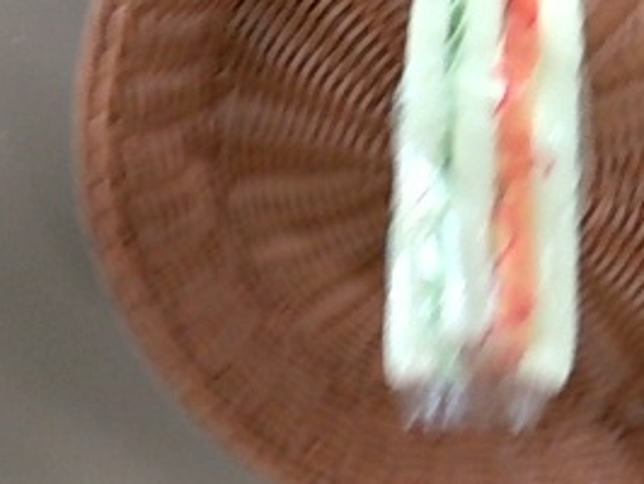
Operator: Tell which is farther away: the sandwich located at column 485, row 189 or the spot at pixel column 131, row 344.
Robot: spot at pixel column 131, row 344
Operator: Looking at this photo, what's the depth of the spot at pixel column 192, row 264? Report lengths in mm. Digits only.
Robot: 365
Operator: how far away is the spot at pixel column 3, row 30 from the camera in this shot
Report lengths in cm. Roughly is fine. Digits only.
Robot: 38
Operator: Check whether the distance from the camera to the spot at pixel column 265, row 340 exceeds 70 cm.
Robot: No.
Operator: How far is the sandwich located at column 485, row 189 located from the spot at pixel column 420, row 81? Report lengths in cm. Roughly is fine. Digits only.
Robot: 4
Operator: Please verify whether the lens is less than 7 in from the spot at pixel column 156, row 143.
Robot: No.
